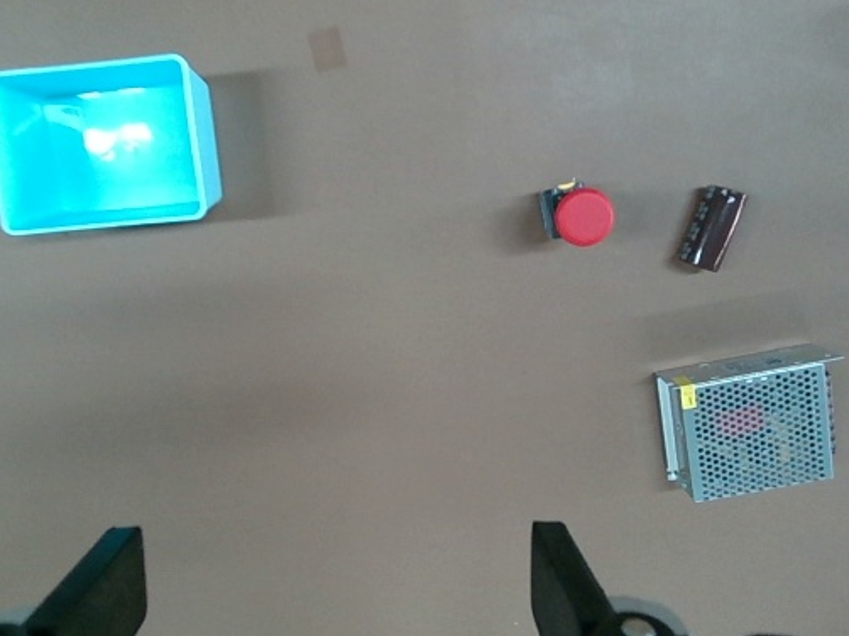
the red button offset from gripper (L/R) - right 5.7 inches
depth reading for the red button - 17.0 inches
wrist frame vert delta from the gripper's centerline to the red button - up 3.7 inches
